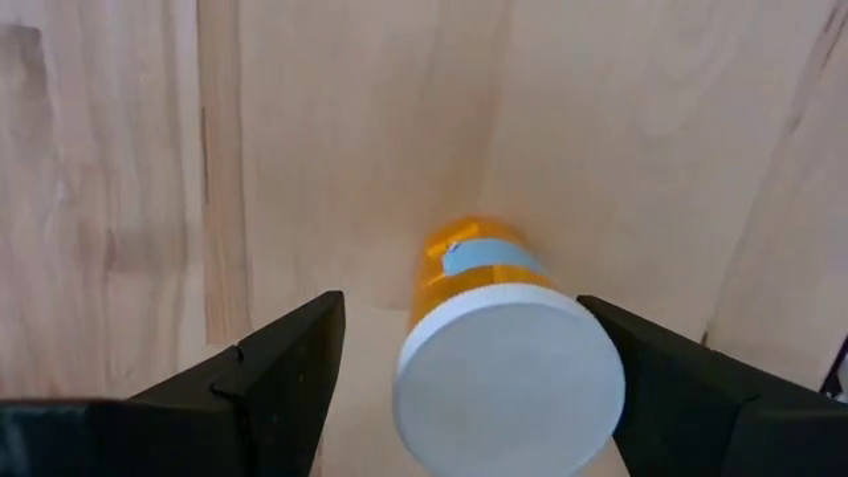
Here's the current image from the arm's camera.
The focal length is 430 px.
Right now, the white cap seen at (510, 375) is 1.5 in from the gripper tips.
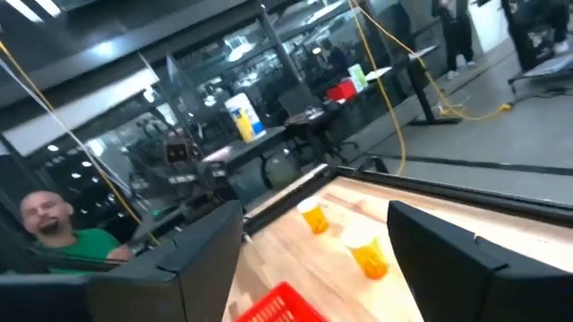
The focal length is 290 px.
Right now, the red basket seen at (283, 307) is 14.0 in from the gripper tips.
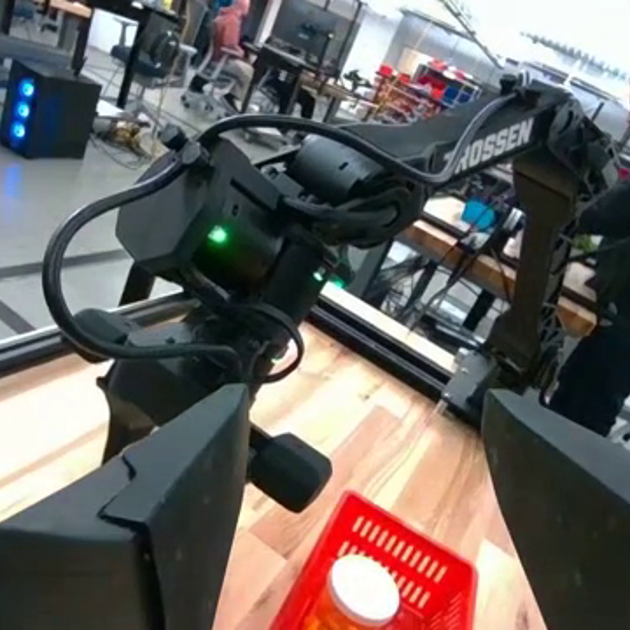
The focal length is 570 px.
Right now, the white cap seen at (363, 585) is 10.9 in from the gripper tips.
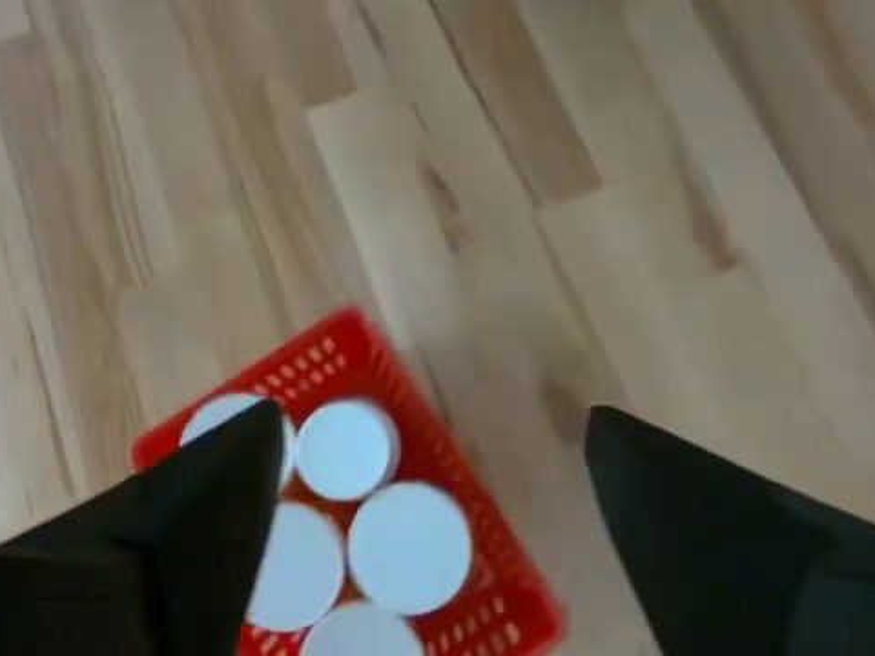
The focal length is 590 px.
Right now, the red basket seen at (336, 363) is 5.8 in from the gripper tips.
